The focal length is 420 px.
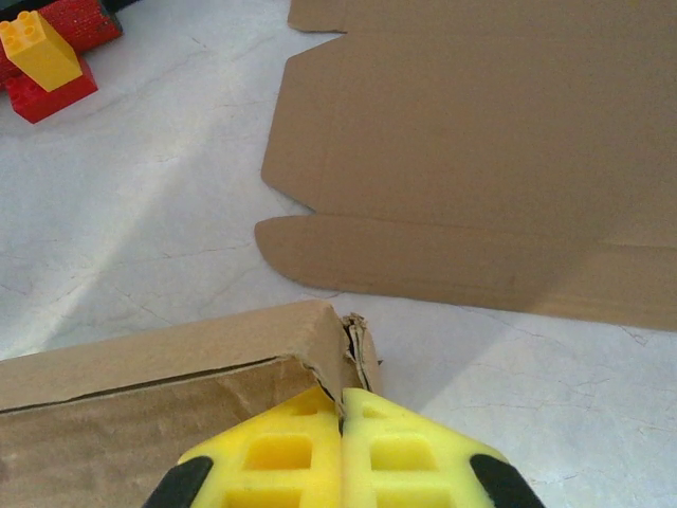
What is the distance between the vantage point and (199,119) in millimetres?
332

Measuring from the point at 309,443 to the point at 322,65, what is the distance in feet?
1.04

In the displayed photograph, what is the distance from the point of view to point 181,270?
29.8 cm

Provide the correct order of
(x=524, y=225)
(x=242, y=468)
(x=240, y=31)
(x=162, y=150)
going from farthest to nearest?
(x=240, y=31) → (x=162, y=150) → (x=524, y=225) → (x=242, y=468)

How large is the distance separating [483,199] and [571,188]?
5.8 cm

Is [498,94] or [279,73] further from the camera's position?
[279,73]

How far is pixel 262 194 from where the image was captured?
0.31m

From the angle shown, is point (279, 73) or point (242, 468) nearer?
point (242, 468)

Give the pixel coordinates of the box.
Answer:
(159, 370)

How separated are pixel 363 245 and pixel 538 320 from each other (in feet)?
0.39

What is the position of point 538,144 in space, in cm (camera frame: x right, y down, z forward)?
(14.2, -7.7, 28.6)

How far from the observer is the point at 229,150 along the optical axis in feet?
1.05

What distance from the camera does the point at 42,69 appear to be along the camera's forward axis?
317 millimetres

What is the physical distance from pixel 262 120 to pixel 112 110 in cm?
13.3

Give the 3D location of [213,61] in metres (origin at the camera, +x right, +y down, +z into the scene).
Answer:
(-0.101, -0.162, 0.346)

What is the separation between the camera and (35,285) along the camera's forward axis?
0.31 meters

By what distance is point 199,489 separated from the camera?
0.06 meters

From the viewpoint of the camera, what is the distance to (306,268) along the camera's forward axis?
0.28 metres
